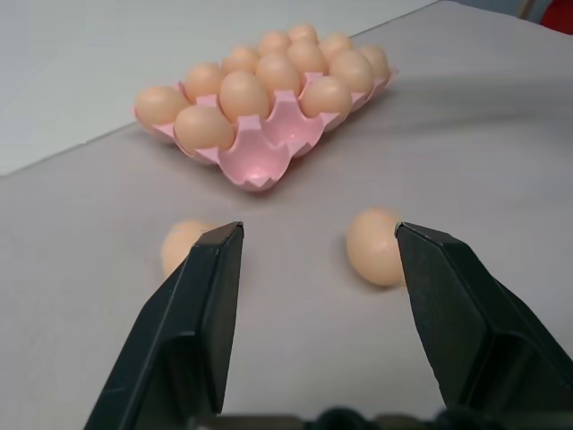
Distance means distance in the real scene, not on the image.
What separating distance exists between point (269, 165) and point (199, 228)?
92 millimetres

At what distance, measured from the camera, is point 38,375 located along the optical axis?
0.164 metres

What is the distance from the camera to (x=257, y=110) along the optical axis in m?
0.276

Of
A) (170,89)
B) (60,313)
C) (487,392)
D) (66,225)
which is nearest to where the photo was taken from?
(487,392)

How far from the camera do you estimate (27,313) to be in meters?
0.186

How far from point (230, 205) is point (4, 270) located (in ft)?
0.457

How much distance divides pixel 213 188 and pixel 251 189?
1.35 inches

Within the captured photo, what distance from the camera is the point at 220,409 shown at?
0.071 m

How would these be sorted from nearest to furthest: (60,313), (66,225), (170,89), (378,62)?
(60,313)
(66,225)
(170,89)
(378,62)

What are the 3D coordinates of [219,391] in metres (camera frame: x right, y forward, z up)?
(-0.013, 0.070, -0.035)

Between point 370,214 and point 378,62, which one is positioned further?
point 378,62

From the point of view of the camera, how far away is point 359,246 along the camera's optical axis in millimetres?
200

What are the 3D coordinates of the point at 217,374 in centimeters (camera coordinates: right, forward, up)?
(-1.3, 6.8, -3.0)

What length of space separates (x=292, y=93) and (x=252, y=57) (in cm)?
5.6

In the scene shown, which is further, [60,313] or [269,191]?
[269,191]

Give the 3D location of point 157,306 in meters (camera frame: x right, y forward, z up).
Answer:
(-0.025, 0.067, -0.017)

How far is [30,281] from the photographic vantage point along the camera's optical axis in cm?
20.0

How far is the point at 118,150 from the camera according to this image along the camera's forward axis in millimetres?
286

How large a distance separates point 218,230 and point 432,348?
58 mm

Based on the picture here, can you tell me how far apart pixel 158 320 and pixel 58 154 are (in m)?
0.276

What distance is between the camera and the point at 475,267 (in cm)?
7.2

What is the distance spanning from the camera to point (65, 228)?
0.228 meters

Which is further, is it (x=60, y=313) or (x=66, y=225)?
(x=66, y=225)
